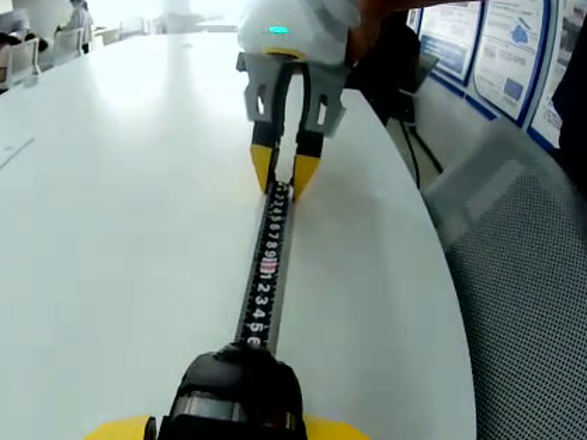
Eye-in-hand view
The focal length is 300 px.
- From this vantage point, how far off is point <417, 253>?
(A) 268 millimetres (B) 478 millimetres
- (A)
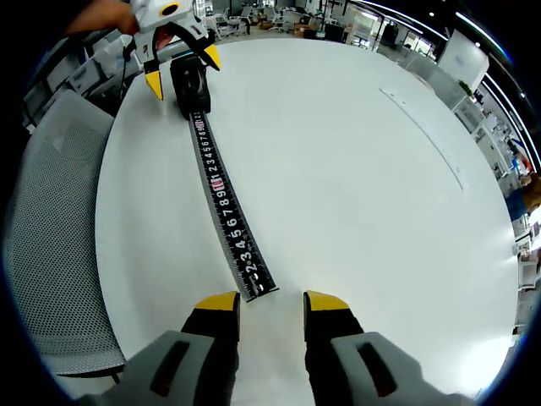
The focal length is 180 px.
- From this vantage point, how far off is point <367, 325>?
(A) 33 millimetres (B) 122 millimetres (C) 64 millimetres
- (B)
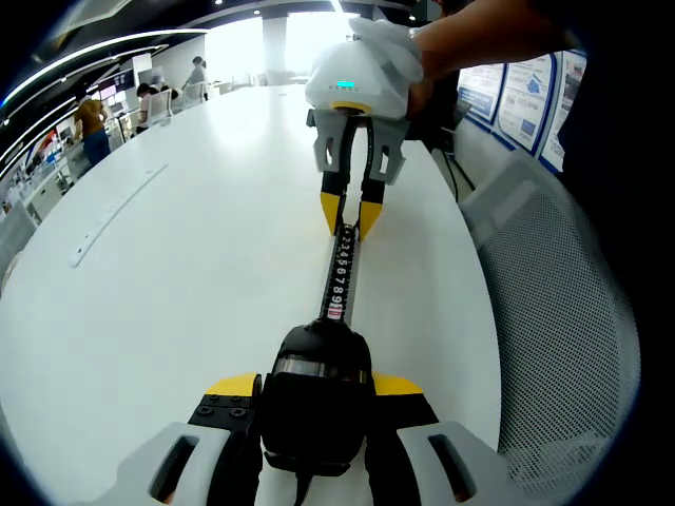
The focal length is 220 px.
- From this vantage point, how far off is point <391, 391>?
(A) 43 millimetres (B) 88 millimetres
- (B)
